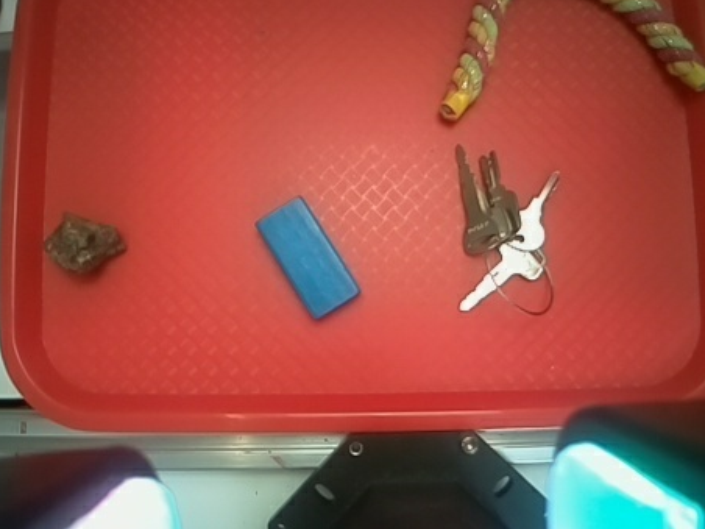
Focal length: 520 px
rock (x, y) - column 86, row 244
